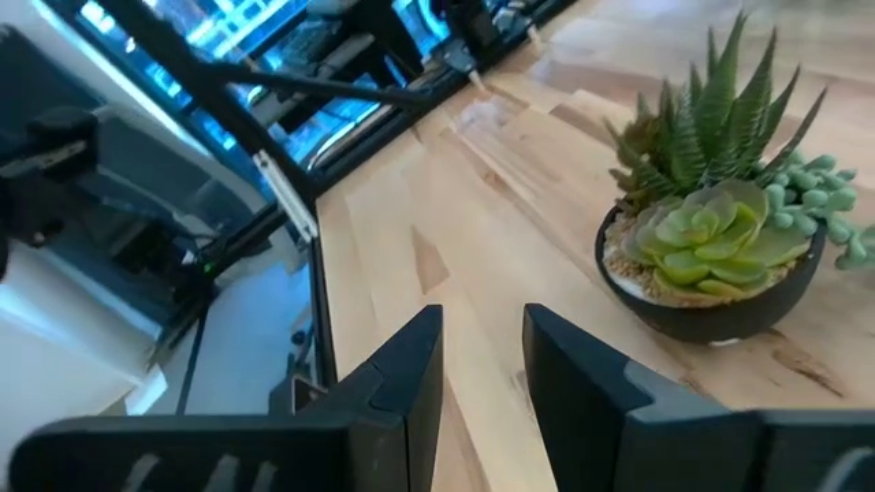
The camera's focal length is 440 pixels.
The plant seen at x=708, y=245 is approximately 0.061 metres in width.
